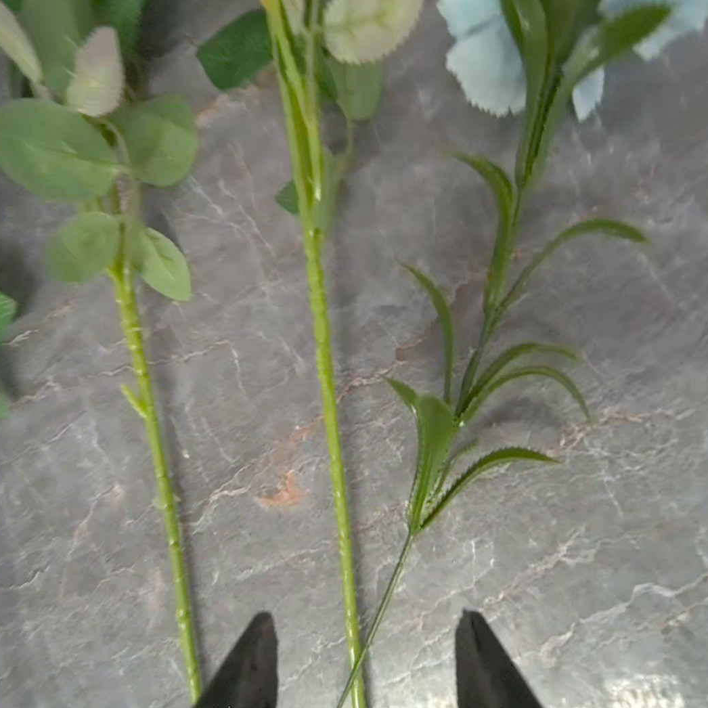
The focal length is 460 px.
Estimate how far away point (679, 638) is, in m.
0.147
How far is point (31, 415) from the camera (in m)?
0.215
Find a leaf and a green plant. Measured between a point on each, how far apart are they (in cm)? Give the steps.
Leaf: pixel (40, 142), depth ≈ 15.4 cm
Green plant: pixel (86, 145), depth ≈ 16.4 cm
Offset in the image plane ≈ 1.0 cm
Depth offset = 16.4 − 15.4 = 1.0 cm
Total distance = √(offset in the image plane² + depth offset²) = √(1.0² + 1.0²) = 1.4 cm
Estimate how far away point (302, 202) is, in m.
0.157
